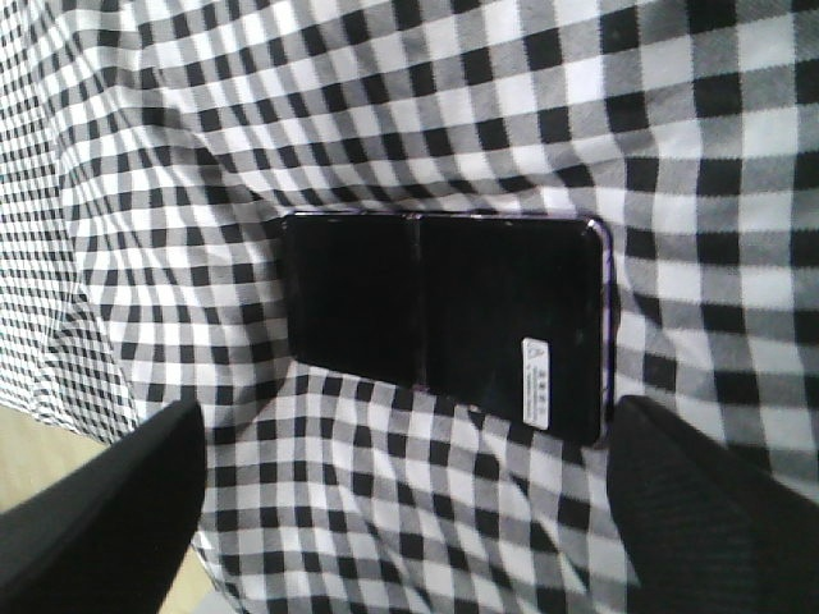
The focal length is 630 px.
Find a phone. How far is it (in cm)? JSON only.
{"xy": [449, 321], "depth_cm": 25.1}
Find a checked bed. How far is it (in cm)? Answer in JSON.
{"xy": [385, 115], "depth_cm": 22.1}
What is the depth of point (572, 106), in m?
0.182
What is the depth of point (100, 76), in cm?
30.2
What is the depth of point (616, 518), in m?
0.119
